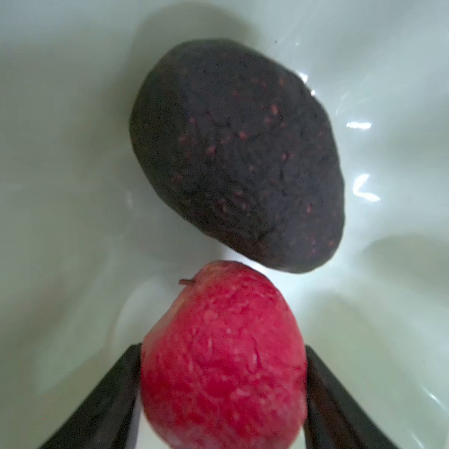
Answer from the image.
To be level with the dark avocado at (235, 155), the gripper must still advance 0.007 m.
Relative to the jaws, the side-to-side position of the red apple at (224, 361) is 0.002 m right.
The left/right gap between the gripper fingers and the dark avocado at (235, 155) measures 0.005 m right.
To bring the jaws onto the red apple at (224, 361) vertically in the wrist view, the gripper should travel 0.022 m up.
